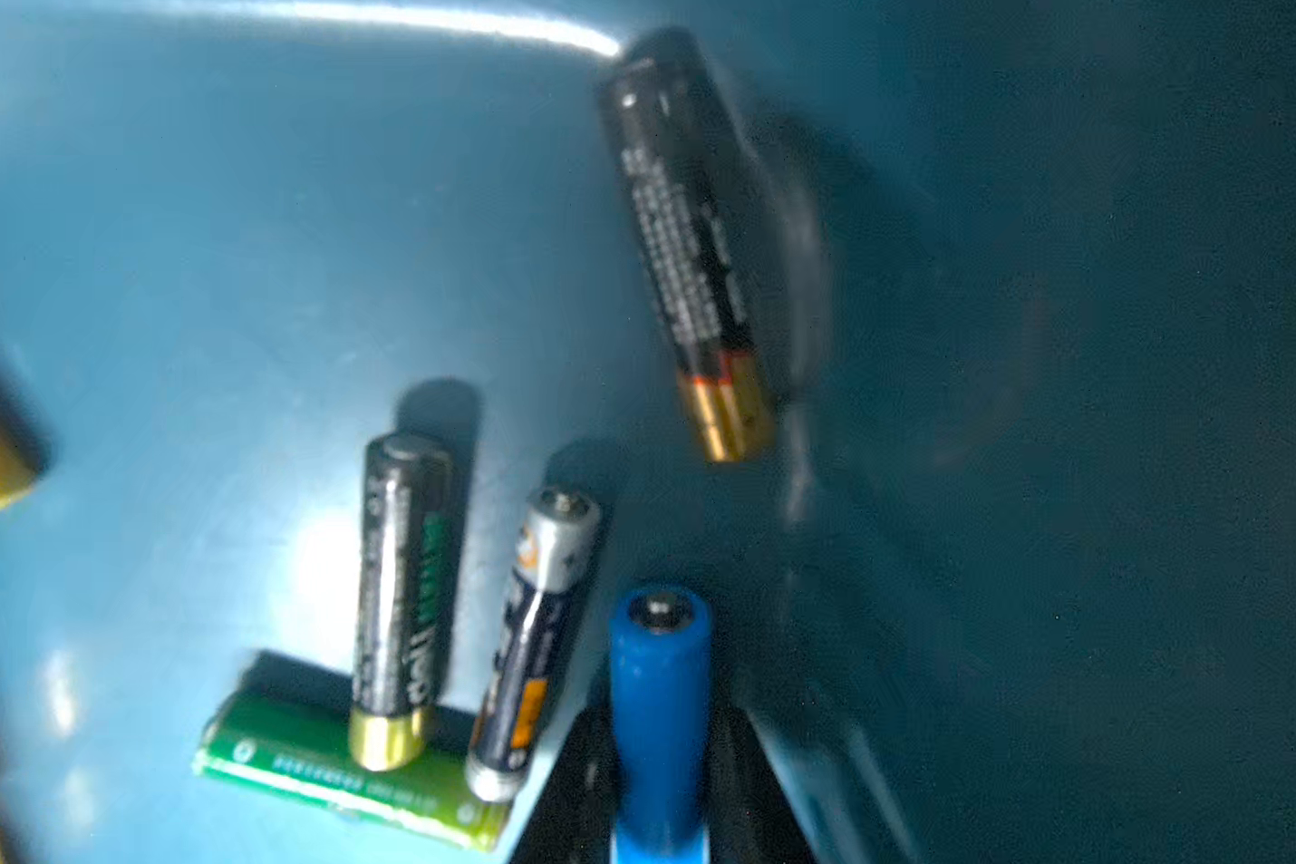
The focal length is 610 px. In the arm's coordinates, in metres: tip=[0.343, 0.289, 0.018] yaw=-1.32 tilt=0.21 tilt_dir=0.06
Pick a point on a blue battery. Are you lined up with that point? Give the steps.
Blue battery: pixel (659, 674)
Spot straight below the gripper: (635, 748)
Gap right in the image ≈ 0.003 m
Gap up in the image ≈ 0.023 m
Image right, in the arm's axes = (cos(yaw), sin(yaw)) = (cos(-1.32), sin(-1.32)) = (0.248, -0.969)
Image up, in the arm's axes = (-sin(yaw), cos(yaw)) = (0.969, 0.248)
Move = gap right × image right + gap up × image up = 0.003 × (0.248, -0.969) + 0.023 × (0.969, 0.248) = (0.023, 0.003) m
New position = tip + move = (0.343, 0.289) + (0.023, 0.003) = (0.366, 0.292) m
Distance to move = √(0.023² + 0.003²) = 0.023 m
Lined up (within 0.02 m)? 0.023 ≥ 0.02, so no
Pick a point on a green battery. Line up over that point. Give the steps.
Green battery: pixel (350, 769)
Spot straight below the gripper: (635, 748)
Gap right in the image ≈ -0.040 m
Gap up in the image ≈ 0.005 m (as if seen from straight overhead; perspective puts the point's pixel below the landing spot)
Image right, in the arm's axes = (cos(yaw), sin(yaw)) = (cos(-1.32), sin(-1.32)) = (0.248, -0.969)
Image up, in the arm's axes = (-sin(yaw), cos(yaw)) = (0.969, 0.248)
Move = gap right × image right + gap up × image up = -0.040 × (0.248, -0.969) + 0.005 × (0.969, 0.248) = (-0.005, 0.040) m
New position = tip + move = (0.343, 0.289) + (-0.005, 0.040) = (0.338, 0.329) m
Distance to move = √((-0.005)² + 0.040²) = 0.040 m
Lined up already (within 0.02 m)? 0.040 ≥ 0.02, so no
